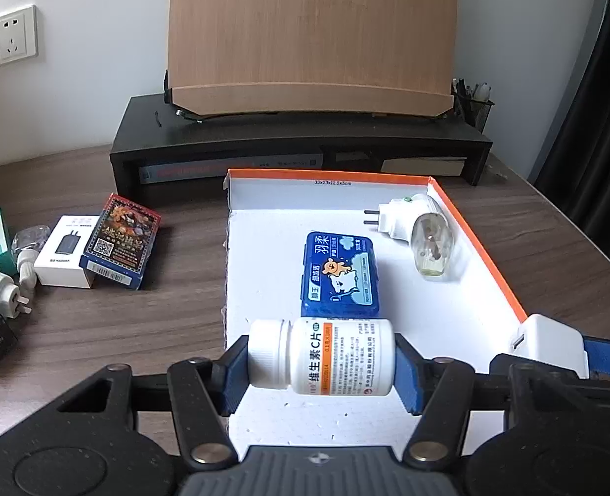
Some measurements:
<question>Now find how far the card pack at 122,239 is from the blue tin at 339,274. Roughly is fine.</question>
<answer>Estimated: 8 inches.</answer>
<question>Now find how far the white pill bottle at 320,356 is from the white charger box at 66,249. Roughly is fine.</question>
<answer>Estimated: 11 inches.</answer>
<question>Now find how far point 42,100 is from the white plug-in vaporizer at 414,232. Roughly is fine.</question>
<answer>Estimated: 22 inches.</answer>
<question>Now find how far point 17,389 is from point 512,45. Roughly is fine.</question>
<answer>Estimated: 37 inches.</answer>
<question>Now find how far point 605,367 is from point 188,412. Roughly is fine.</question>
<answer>Estimated: 8 inches.</answer>
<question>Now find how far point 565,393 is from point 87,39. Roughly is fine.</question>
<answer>Estimated: 24 inches.</answer>
